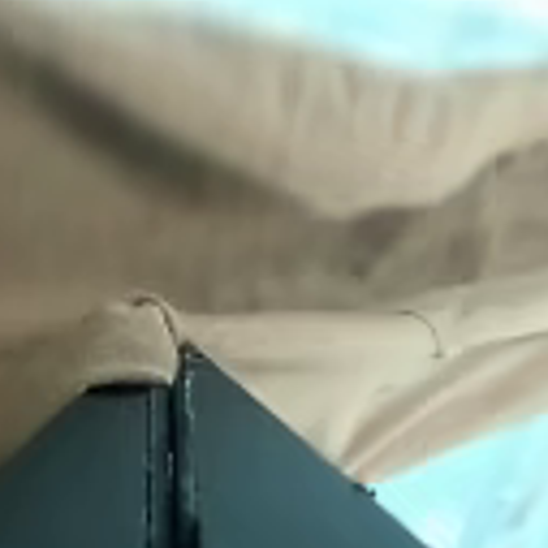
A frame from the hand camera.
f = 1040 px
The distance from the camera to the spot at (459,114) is 15 in.
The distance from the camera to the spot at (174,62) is 10 in.
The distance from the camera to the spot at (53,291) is 10 in.
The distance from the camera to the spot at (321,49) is 12 in.
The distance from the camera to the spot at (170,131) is 10 in.
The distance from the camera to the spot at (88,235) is 10 in.
